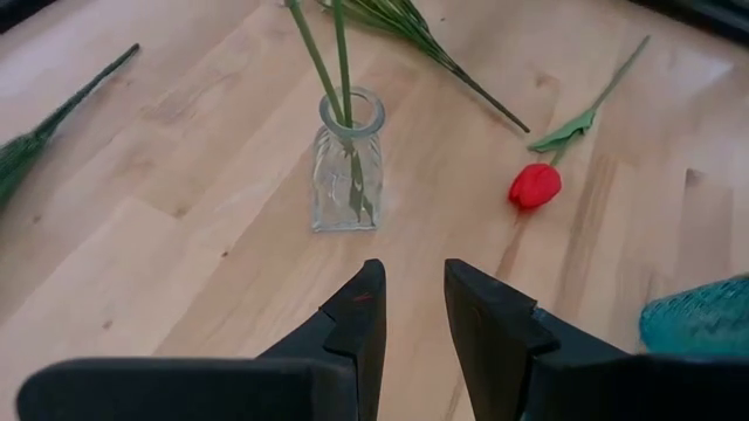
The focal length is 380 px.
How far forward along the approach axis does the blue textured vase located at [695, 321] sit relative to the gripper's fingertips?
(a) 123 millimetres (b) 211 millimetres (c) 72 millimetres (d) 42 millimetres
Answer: a
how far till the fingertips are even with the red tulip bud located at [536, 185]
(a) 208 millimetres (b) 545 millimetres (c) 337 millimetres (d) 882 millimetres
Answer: a
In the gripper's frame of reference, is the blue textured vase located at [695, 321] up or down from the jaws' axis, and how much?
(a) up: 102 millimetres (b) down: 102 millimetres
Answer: b
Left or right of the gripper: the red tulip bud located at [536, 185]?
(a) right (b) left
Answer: a
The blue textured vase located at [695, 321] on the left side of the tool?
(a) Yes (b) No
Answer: b
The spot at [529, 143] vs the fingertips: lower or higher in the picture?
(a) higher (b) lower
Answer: a
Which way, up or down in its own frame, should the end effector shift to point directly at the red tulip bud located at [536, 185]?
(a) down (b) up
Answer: a
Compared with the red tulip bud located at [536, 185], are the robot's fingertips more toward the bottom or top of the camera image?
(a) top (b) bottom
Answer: b
